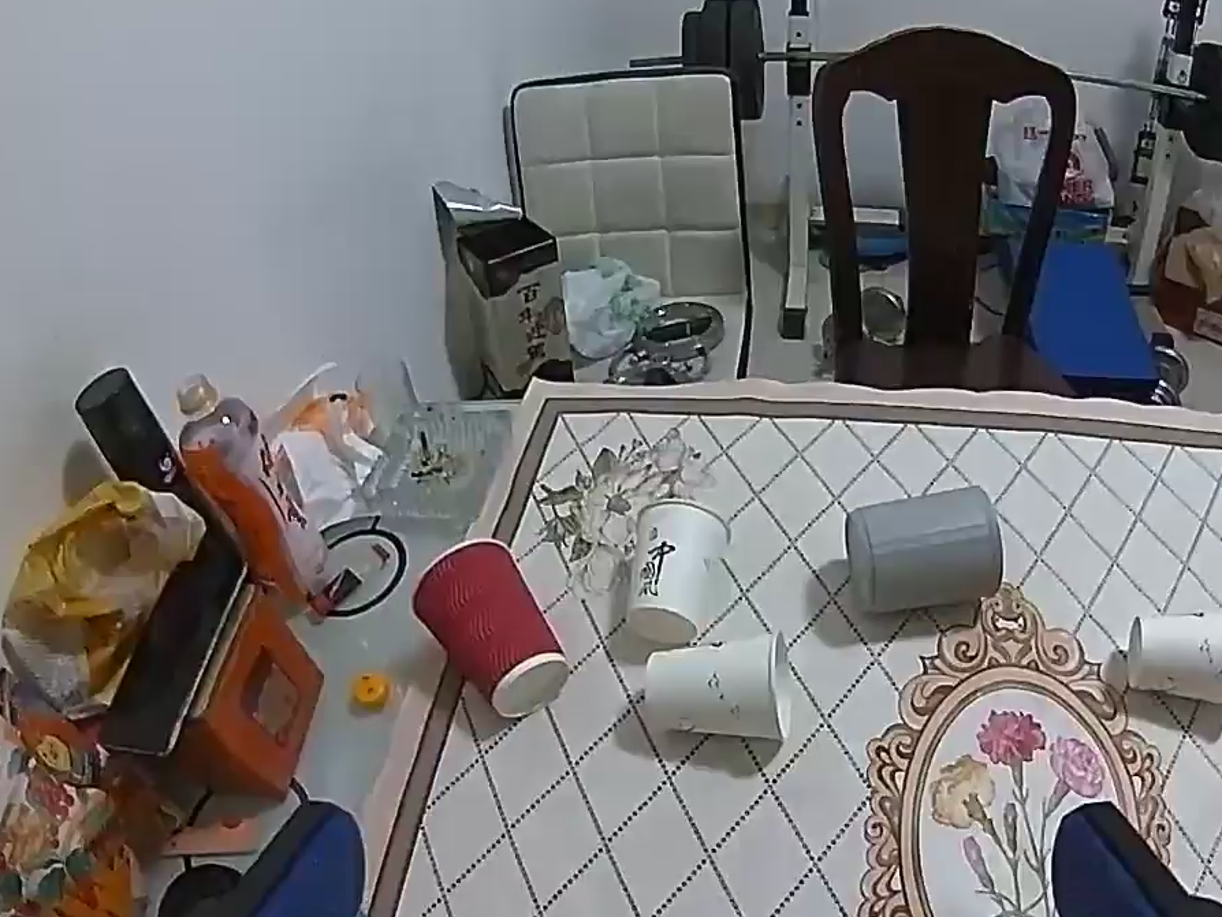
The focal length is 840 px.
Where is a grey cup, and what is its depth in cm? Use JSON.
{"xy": [923, 548], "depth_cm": 57.9}
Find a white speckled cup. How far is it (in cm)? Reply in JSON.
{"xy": [718, 685], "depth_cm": 53.6}
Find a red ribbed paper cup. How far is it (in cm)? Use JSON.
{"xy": [488, 627], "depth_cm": 57.0}
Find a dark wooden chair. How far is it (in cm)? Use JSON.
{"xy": [937, 211], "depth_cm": 123.0}
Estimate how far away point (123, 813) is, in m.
0.49
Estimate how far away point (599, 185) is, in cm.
139.2
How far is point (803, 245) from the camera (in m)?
2.26
